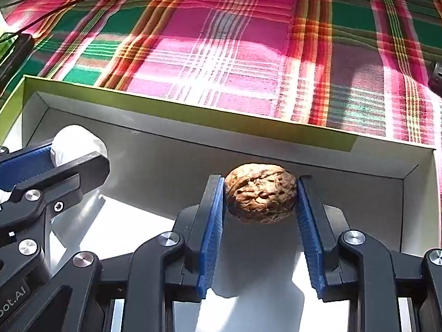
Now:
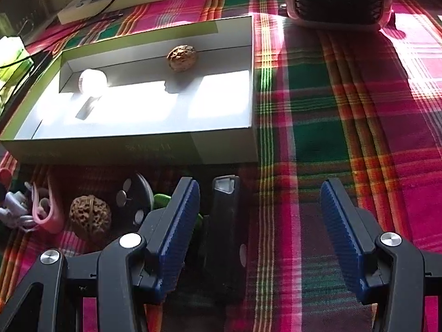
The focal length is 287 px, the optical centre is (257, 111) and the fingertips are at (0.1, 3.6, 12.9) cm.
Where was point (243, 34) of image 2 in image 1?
[400, 163]
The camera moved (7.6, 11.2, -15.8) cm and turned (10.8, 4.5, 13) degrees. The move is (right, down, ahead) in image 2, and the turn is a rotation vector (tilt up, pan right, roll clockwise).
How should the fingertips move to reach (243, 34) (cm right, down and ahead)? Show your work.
In image 1: (400, 163)
Lens distortion: noticeable, but triangulation still works here
Corrected for the turn = (400, 163) rotated by (-10.8, -4.5, -13) degrees = (392, 186)
Shift in y = 186 - 34 = 152 px
Pixels from centre = 186 - 111 = 75 px
Depth = (focal length * move down - pixels from centre * move ahead) / shift = (287 * 11.2 - 75 * (-15.8)) / 152 = (3214.4 - (-1185)) / 152 = 4399.4 / 152 = 28.9 cm
Right of the camera ~ -1.4 cm
Down from the camera ~ -8.0 cm
Offset = (right, down, depth) - fingertips = (-1.4, -8.0, 28.9) - (0.1, 3.6, 12.9) = (-1.5, -11.6, 16.0) cm
Would closing now pinch that exact spot? no
